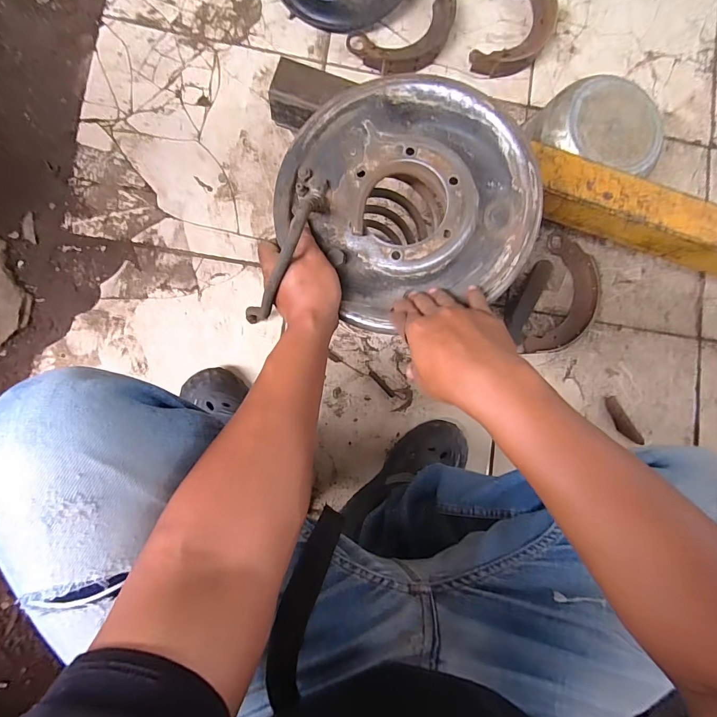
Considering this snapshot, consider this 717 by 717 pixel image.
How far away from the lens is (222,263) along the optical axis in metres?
0.67

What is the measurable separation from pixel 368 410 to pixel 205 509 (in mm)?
465

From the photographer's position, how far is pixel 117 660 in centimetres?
17.7

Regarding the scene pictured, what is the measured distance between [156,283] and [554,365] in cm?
72.9

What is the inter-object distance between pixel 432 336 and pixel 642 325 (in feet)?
2.21

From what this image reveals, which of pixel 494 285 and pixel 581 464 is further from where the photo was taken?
pixel 494 285

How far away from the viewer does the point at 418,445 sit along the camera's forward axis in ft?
2.10

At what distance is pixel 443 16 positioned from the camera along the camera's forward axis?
2.349 feet

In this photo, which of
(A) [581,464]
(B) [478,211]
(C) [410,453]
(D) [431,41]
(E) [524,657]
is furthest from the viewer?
(D) [431,41]

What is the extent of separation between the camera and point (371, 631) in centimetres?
32.4

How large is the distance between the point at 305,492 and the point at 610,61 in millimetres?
1004

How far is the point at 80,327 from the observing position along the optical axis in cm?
63.9

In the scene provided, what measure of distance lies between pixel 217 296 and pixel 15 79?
1.640 ft

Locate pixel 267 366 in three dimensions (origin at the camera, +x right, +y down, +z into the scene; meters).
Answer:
(-0.078, 0.007, 0.330)

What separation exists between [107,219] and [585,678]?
858 mm

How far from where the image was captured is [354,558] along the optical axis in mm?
365

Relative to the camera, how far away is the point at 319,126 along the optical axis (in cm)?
41.6

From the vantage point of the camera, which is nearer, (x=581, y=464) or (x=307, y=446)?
(x=581, y=464)

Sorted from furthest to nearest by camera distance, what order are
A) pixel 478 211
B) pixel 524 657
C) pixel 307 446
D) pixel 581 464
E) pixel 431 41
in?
1. pixel 431 41
2. pixel 478 211
3. pixel 524 657
4. pixel 307 446
5. pixel 581 464

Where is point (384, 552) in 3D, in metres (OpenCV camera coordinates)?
(0.032, 0.249, 0.512)

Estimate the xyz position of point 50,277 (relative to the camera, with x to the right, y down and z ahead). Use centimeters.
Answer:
(-51.6, -13.5, 63.7)

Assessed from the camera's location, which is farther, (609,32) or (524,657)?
(609,32)

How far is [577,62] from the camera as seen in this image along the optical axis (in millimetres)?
771
